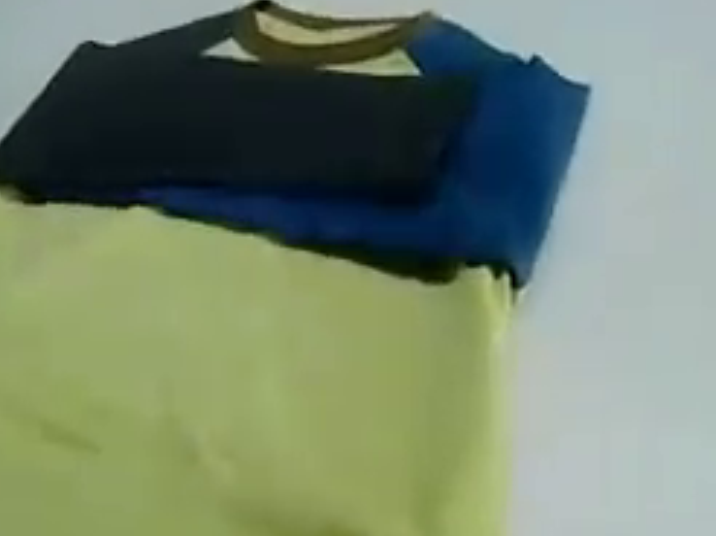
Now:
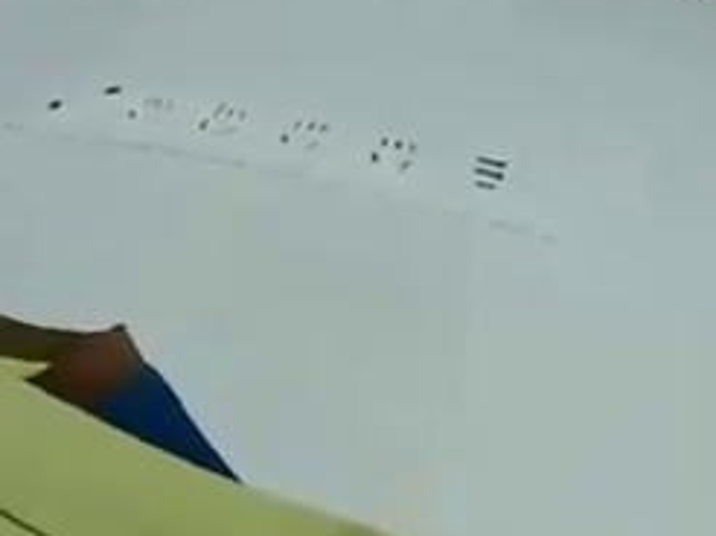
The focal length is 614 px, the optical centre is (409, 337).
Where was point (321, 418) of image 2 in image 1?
[542, 38]
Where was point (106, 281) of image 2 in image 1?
[415, 3]
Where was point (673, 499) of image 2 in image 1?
[702, 69]
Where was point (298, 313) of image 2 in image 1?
[518, 8]
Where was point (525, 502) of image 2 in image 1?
[635, 63]
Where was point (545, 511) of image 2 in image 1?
[644, 66]
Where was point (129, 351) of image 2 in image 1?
[446, 21]
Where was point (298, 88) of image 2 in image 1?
out of view
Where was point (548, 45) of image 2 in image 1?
out of view
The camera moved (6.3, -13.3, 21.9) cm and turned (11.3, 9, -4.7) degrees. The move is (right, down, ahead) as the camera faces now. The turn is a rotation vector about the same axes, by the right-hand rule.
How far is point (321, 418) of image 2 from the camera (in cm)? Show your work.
Same point in image 1: (542, 38)
Lens distortion: too large to triangulate
Estimated depth ≈ 17.0 cm
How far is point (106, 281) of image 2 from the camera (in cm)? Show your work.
Same point in image 1: (415, 3)
Lens distortion: too large to triangulate
Estimated depth ≈ 19.4 cm
